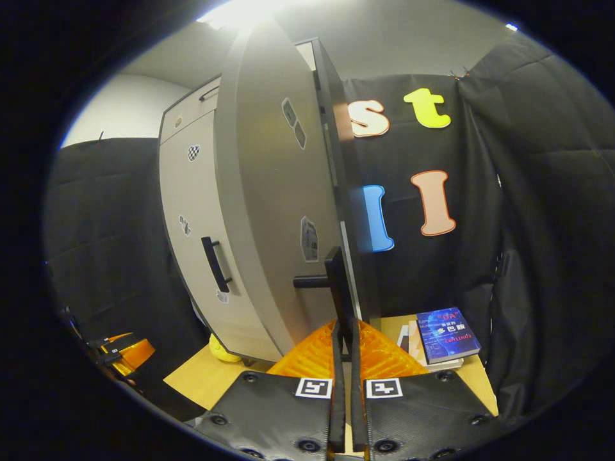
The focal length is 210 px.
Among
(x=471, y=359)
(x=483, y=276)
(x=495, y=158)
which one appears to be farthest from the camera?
(x=483, y=276)

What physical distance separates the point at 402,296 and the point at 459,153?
2.471 ft

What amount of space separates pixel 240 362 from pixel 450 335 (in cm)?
67.6

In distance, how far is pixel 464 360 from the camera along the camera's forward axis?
1.167 feet

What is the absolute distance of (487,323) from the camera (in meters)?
0.547

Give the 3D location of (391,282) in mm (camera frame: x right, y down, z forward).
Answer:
(354, 256, 800)

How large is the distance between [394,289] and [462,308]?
358 millimetres

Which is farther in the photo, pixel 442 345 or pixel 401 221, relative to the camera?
pixel 401 221

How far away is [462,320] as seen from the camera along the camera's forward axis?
456mm

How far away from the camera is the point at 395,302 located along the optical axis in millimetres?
807

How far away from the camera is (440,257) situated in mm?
713

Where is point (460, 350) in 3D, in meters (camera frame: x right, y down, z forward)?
(0.382, 0.366, 0.337)

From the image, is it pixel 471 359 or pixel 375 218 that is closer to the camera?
pixel 471 359

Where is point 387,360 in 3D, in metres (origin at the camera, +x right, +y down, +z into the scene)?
(0.034, 0.070, 0.073)

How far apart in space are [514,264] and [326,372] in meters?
0.880

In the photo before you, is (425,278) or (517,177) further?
(425,278)

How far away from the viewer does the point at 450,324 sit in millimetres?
464

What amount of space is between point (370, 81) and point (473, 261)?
1.041 metres

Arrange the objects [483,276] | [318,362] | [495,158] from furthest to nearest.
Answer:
[483,276] → [495,158] → [318,362]

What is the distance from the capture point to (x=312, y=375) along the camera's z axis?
6.8cm

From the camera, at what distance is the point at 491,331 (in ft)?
1.723

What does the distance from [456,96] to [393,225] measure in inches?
31.19

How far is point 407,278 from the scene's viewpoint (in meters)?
0.776
